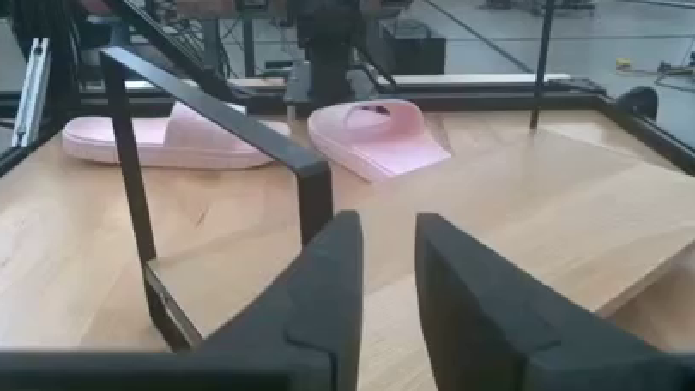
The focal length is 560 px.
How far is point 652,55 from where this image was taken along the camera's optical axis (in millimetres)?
3793

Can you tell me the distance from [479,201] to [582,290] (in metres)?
0.115

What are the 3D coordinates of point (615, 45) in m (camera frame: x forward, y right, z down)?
(4.027, 1.985, -1.114)

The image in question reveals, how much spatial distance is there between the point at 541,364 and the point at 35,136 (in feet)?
2.323

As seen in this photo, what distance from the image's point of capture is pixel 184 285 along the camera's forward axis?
0.322m

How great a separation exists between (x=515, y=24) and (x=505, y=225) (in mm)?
4364

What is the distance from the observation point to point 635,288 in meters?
0.314

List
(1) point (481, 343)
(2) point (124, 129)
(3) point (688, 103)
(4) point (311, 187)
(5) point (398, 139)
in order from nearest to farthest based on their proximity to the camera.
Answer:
1. (1) point (481, 343)
2. (4) point (311, 187)
3. (2) point (124, 129)
4. (5) point (398, 139)
5. (3) point (688, 103)

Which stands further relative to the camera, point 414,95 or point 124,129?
point 414,95

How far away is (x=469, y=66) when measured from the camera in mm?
3490

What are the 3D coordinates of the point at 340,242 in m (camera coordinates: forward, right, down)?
(0.091, -0.001, 0.007)

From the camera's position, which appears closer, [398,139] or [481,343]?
[481,343]

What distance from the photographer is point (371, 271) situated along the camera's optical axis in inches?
12.85

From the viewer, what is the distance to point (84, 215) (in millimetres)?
484

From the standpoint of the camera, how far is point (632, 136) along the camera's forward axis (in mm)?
645

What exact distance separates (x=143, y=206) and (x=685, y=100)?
3.909 m

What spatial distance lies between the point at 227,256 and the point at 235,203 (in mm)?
161

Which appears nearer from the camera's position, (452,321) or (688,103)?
(452,321)

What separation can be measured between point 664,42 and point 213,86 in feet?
13.821

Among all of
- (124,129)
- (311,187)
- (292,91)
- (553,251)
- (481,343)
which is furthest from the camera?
(292,91)

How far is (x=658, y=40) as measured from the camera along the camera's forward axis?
4011mm

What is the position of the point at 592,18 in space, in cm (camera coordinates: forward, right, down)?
(453.7, 205.9, -149.1)

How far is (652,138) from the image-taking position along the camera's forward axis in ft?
2.026
